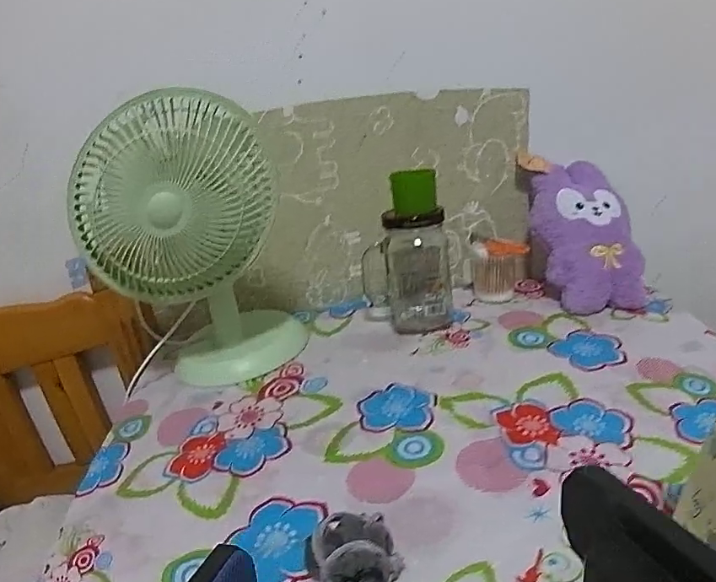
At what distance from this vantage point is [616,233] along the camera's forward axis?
0.599m

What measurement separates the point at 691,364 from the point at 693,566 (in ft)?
1.642

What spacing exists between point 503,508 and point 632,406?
0.175 m

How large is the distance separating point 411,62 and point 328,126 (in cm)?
13.7

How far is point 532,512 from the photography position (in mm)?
314

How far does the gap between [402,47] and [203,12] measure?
0.886ft

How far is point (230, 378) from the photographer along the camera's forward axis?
0.570m

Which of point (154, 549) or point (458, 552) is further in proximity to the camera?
point (154, 549)

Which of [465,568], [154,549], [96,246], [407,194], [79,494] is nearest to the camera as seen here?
[465,568]

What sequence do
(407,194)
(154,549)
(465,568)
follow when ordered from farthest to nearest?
(407,194) > (154,549) > (465,568)

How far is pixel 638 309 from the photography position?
0.591 m

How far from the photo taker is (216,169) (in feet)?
1.520

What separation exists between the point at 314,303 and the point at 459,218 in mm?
235

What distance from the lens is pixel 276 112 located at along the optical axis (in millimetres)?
658

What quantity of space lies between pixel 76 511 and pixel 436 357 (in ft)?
1.310

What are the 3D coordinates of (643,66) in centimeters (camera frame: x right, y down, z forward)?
(39.2, -35.9, 63.8)

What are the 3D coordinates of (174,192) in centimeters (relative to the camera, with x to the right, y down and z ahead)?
(-16.9, -9.5, 45.4)

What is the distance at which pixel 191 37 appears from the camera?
61.5 cm

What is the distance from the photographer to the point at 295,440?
0.444m

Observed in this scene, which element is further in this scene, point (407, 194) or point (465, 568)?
point (407, 194)

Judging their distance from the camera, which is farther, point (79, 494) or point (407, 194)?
point (407, 194)

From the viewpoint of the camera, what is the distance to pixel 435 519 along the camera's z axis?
0.327m

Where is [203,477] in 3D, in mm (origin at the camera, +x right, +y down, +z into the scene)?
(-139, 152, 415)
